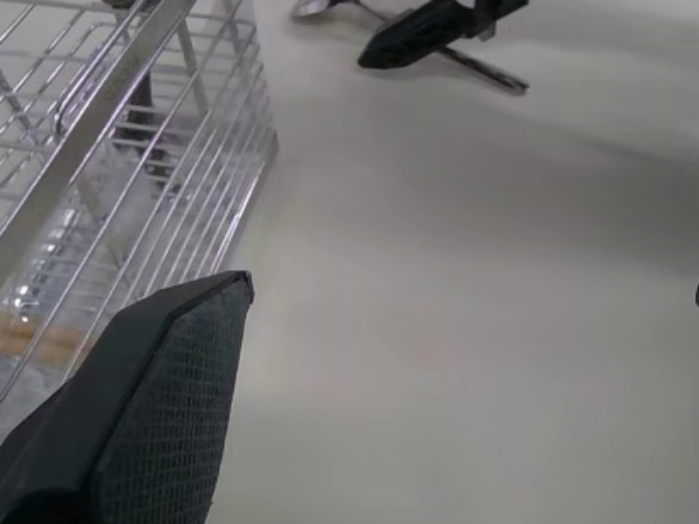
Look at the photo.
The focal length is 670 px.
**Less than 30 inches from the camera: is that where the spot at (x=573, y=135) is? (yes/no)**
yes

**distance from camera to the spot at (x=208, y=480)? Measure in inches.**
3.4 inches

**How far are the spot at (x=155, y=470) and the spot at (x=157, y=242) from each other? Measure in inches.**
7.1 inches

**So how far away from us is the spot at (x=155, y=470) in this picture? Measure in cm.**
7.1 centimetres

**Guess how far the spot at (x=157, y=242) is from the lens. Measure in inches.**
9.5 inches

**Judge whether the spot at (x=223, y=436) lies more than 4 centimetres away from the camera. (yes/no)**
yes

